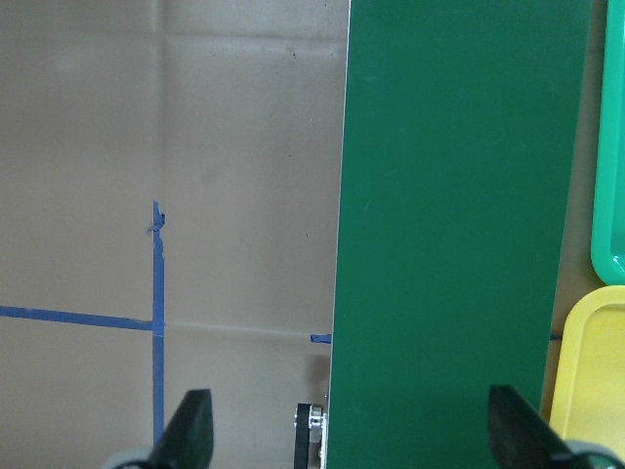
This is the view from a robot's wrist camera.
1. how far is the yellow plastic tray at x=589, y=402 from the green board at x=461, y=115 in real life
Just about 27.5 centimetres.
